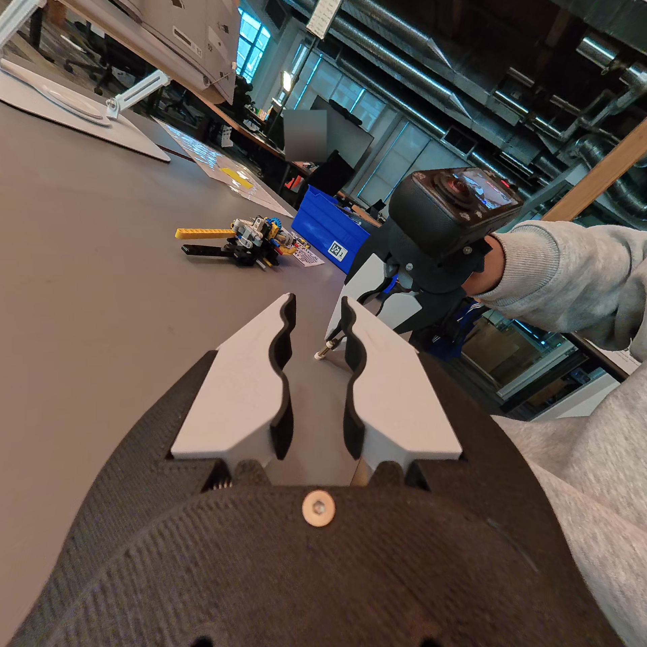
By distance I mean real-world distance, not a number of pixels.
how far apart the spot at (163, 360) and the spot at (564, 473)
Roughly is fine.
0.3 meters
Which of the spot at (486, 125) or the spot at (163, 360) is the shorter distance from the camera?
the spot at (163, 360)
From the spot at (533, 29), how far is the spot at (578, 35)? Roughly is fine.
0.5 meters
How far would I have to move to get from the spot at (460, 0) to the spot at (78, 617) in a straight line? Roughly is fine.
5.3 meters
